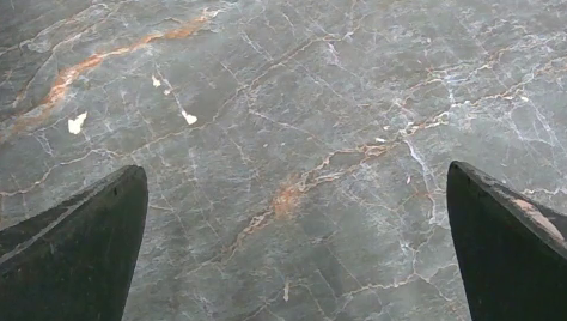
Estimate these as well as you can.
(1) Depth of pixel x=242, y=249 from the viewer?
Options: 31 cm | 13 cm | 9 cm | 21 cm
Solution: 21 cm
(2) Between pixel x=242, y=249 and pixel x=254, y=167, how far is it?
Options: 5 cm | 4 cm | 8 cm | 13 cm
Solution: 4 cm
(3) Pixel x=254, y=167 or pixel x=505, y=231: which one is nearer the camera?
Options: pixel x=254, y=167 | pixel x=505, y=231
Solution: pixel x=505, y=231
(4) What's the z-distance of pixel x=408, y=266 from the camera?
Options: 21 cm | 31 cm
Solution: 21 cm
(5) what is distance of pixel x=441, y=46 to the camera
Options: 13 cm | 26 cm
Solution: 26 cm
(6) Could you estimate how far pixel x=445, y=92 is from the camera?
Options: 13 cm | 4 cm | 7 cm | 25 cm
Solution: 25 cm
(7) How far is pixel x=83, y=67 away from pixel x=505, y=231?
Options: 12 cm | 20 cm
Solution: 20 cm
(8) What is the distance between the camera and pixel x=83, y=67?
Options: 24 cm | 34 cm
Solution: 24 cm
